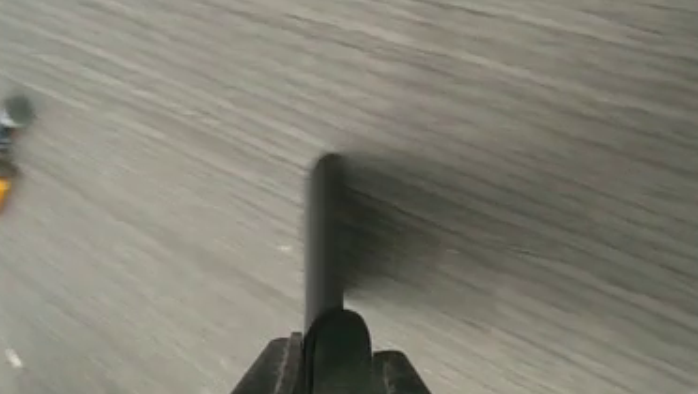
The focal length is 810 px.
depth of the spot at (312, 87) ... 18.7 cm.
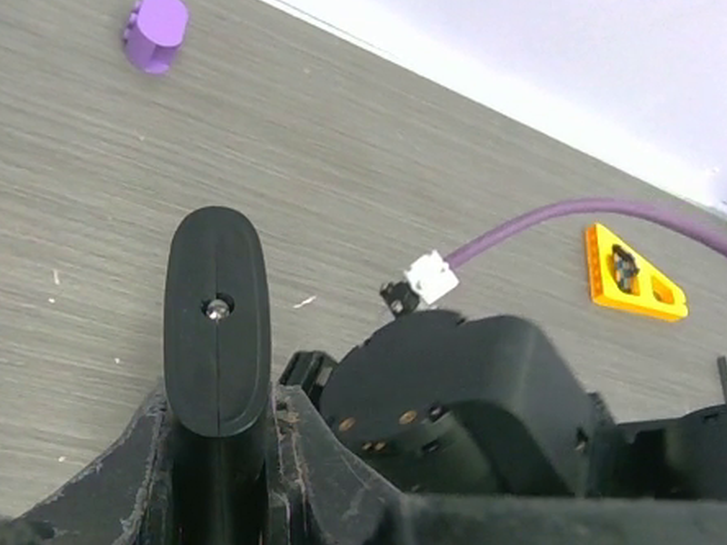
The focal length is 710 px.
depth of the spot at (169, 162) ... 53.0 cm.
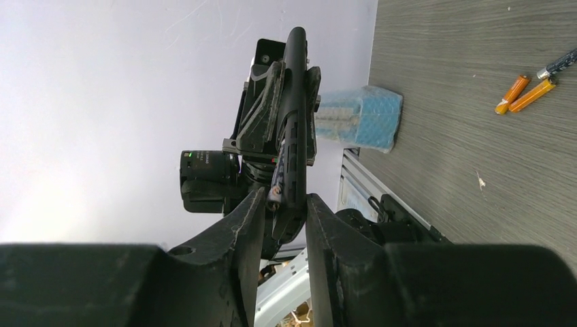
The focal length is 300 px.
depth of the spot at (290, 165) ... 13.9 cm.
